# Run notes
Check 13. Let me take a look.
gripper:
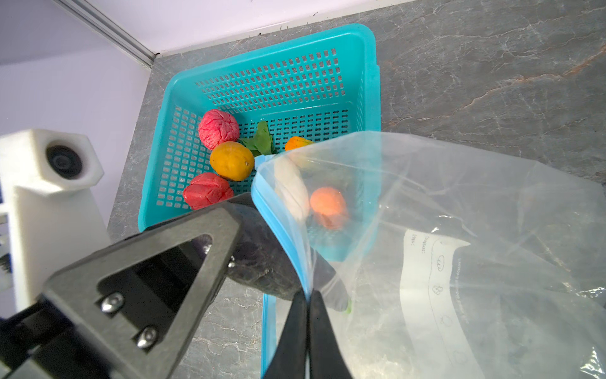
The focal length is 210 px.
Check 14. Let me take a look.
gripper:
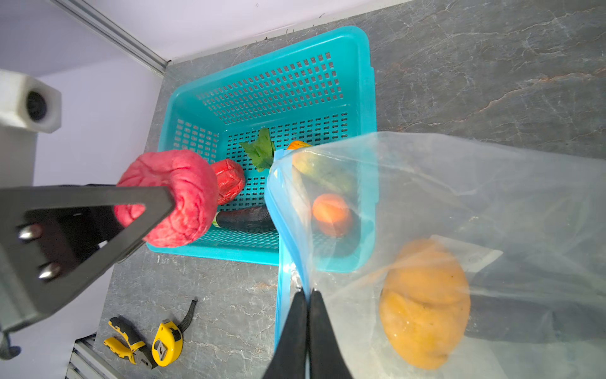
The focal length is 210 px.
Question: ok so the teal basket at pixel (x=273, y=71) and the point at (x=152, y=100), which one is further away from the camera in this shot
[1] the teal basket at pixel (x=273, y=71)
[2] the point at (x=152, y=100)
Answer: 2

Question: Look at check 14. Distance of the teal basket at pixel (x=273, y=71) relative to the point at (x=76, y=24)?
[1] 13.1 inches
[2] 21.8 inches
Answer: 2

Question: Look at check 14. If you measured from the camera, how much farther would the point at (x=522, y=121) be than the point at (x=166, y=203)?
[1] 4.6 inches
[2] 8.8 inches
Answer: 1

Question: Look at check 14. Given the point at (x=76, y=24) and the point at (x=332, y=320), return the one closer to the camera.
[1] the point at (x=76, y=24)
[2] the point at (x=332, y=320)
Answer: 2

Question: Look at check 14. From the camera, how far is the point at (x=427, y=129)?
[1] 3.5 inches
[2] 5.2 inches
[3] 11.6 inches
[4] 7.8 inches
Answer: 3

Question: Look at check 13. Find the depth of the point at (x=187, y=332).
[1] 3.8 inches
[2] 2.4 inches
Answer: 1

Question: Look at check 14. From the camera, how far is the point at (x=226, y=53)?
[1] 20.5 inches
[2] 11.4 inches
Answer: 1

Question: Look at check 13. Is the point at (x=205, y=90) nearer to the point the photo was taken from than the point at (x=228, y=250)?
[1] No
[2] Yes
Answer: 1

